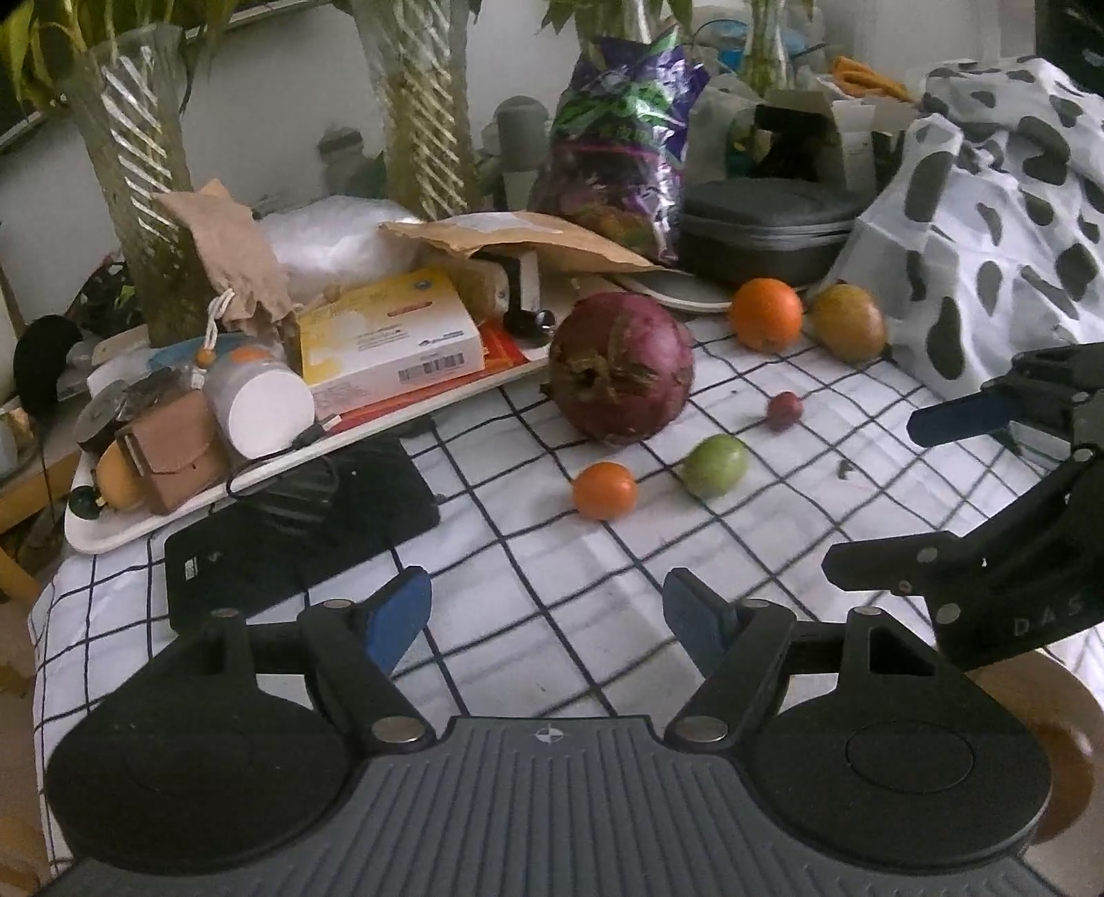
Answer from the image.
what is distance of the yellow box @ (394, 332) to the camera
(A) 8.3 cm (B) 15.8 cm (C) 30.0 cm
(C)
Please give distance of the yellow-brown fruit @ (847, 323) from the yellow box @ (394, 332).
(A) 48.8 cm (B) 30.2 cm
(B)
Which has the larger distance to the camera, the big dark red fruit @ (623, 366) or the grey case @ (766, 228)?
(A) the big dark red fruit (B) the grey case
(B)
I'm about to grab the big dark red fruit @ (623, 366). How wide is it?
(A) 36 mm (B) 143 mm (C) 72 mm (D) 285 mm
(C)
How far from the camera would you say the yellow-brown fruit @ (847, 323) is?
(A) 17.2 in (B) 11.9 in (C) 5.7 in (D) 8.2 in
(B)
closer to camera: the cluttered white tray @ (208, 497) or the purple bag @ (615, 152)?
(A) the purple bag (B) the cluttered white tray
(B)
